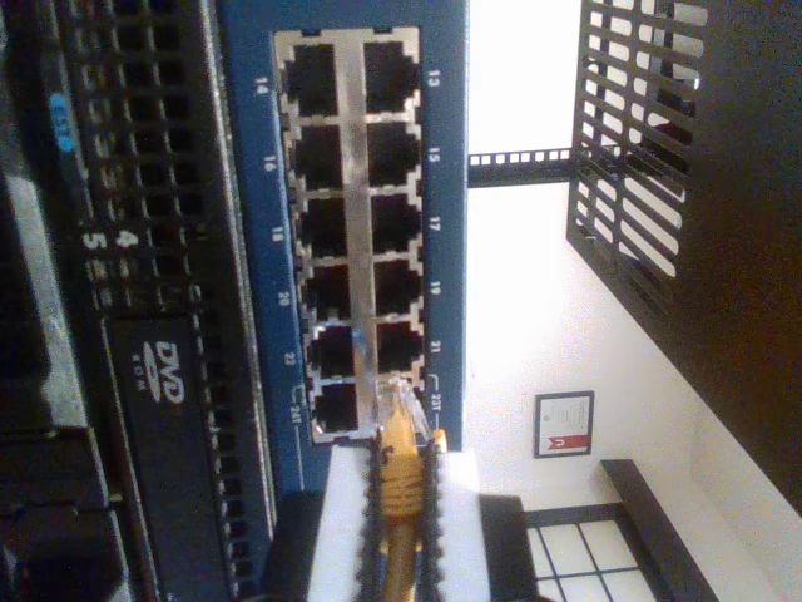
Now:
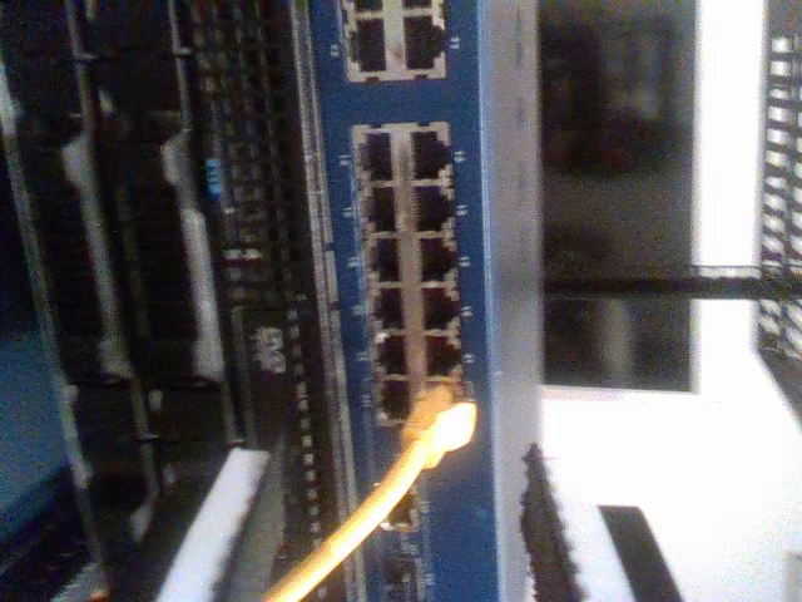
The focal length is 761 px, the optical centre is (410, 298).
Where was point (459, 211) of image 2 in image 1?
[430, 156]
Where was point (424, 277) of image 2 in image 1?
[378, 248]
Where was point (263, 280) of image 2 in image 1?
[146, 275]
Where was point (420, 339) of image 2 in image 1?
[371, 328]
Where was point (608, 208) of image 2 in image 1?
hidden
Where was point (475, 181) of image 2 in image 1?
[453, 114]
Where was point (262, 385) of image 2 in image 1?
[150, 425]
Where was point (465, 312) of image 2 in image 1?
[433, 290]
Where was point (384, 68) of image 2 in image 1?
out of view
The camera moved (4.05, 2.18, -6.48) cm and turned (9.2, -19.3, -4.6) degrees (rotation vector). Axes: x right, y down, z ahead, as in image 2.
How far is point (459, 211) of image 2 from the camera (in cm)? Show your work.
Match in image 1: (430, 156)
Lens distortion: small
Without the rotation = (430, 156) rotated by (-9.2, 19.3, 4.6) degrees = (704, 288)
Parallax in x = 704 - 459 = 245 px
Pixels from centre = 704 - 410 = 294 px
Depth = (focal length · move right - pixels from centre · move ahead) / parallax = (761 · 4.05 - 294 · (-6.48)) / 245 = (3082.05 - (-1905.12)) / 245 = 4987.17 / 245 = 20.4 cm
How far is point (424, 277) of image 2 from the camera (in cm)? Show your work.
Match in image 1: (378, 248)
Lens distortion: small
Without the rotation = (378, 248) rotated by (-9.2, 19.3, 4.6) degrees = (641, 380)
Parallax in x = 641 - 424 = 217 px
Pixels from centre = 641 - 410 = 231 px
Depth = (focal length · move right - pixels from centre · move ahead) / parallax = (761 · 4.05 - 231 · (-6.48)) / 217 = (3082.05 - (-1496.88)) / 217 = 4578.93 / 217 = 21.1 cm
